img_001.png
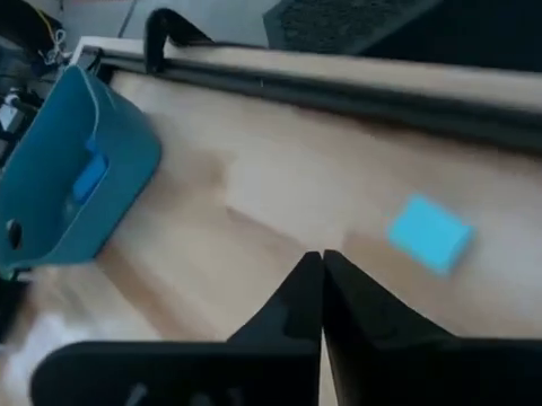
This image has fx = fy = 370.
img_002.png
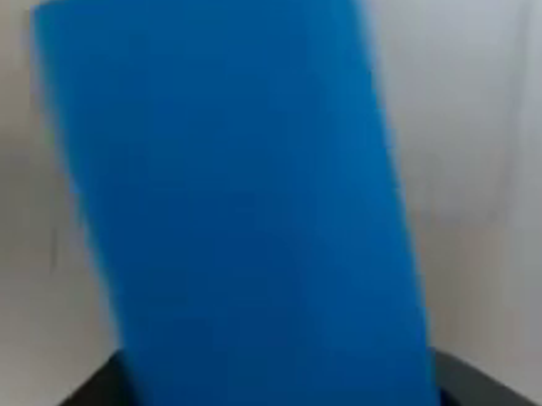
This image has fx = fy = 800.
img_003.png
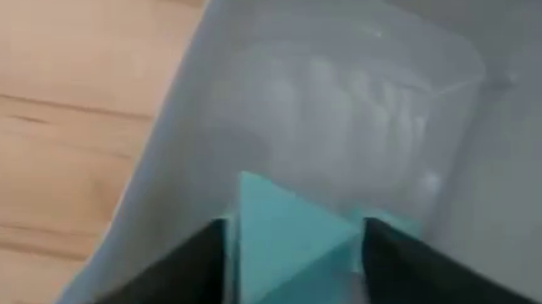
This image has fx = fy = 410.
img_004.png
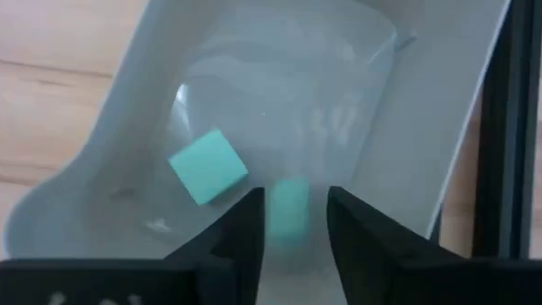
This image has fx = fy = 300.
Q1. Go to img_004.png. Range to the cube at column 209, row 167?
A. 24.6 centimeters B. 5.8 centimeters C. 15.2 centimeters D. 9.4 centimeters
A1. C

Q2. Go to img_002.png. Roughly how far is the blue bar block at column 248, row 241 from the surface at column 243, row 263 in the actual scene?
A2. 0.2 centimeters.

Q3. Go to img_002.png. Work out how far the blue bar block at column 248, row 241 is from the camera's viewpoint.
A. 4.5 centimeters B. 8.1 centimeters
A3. B

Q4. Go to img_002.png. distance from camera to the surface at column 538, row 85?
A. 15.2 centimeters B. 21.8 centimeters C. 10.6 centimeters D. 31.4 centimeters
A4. C

